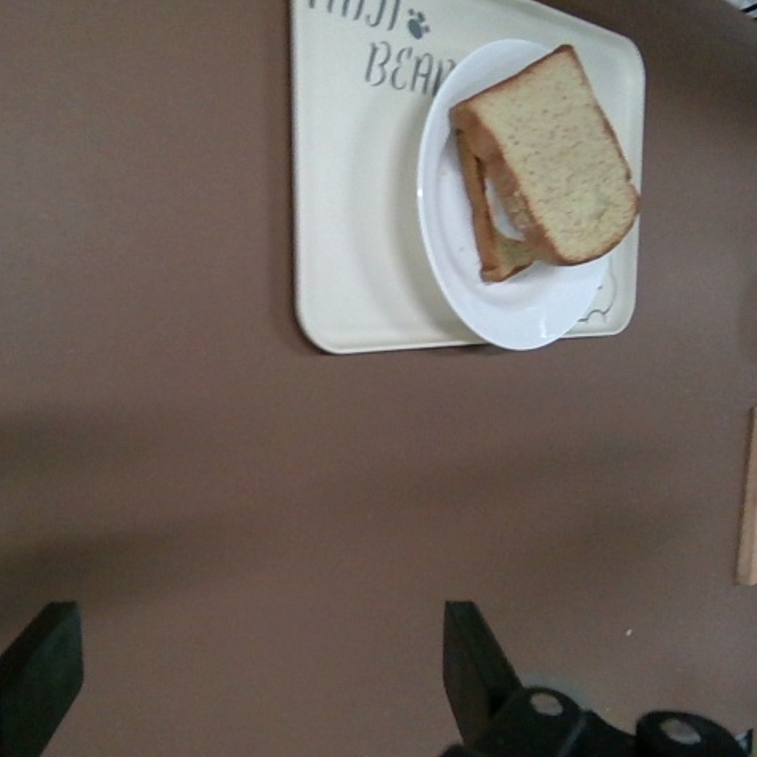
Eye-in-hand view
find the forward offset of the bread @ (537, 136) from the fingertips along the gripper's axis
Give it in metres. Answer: 0.289 metres in the pointing direction.
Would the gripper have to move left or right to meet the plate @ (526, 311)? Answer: Right, no doubt.
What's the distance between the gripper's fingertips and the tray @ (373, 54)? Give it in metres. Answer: Something like 0.379 metres.
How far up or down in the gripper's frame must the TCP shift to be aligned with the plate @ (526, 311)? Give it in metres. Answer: Move the gripper 0.089 metres up.
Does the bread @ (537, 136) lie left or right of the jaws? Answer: My answer: right.
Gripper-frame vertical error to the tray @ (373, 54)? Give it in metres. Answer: The TCP, moving up or down in the gripper frame to center on the tray @ (373, 54), needs to go 0.259 metres up.
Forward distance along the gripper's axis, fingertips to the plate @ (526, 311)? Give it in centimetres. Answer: Approx. 35.2 centimetres.
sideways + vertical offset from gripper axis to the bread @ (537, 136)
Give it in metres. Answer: It's 0.176 metres right and 0.211 metres up in the gripper's frame.
